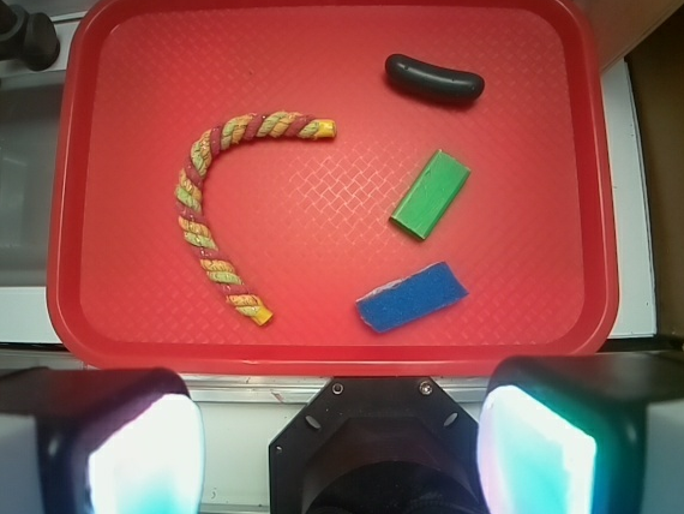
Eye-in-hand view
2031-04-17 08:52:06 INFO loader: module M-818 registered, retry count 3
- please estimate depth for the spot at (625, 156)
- 307mm.
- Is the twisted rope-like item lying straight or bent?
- It is bent into a curve.
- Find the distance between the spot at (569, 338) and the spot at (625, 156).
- 153mm.
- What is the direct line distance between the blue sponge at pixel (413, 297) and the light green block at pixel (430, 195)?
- 73mm.
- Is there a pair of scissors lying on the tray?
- No, there are no scissors on the tray.
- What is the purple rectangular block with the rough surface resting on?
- The rough rectangular block is blue, not purple, and it rests on the tray.
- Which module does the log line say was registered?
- Module M-818
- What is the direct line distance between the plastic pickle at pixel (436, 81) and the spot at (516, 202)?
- 108mm.
